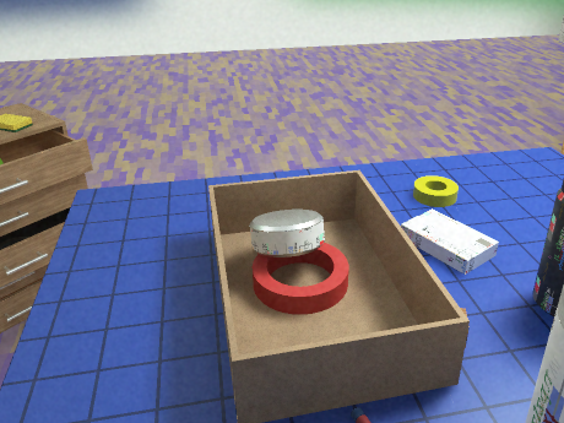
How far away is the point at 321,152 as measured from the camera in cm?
279.1

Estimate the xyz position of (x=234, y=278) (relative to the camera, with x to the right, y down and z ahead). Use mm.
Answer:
(-55, 78, 620)

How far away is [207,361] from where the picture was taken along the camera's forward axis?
516 millimetres

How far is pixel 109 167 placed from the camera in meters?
2.689

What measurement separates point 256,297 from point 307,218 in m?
0.103

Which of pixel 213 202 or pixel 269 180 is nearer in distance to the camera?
pixel 213 202

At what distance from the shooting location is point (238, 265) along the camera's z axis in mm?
642

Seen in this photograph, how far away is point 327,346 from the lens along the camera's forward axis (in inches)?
16.73

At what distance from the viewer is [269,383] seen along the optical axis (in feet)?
1.420

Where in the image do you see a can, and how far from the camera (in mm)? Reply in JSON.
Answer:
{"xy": [287, 233], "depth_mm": 570}

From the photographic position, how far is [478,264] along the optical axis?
628 millimetres

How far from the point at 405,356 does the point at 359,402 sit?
0.197ft

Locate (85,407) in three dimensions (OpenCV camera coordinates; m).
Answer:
(-0.170, 0.170, 0.475)

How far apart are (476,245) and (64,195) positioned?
4.248ft

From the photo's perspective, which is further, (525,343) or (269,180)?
(269,180)

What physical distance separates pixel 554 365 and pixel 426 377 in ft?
0.495

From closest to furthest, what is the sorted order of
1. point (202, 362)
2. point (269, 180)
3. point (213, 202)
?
point (202, 362)
point (213, 202)
point (269, 180)

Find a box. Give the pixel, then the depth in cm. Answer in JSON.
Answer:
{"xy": [450, 240], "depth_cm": 64.2}

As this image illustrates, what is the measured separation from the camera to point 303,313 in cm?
56.2
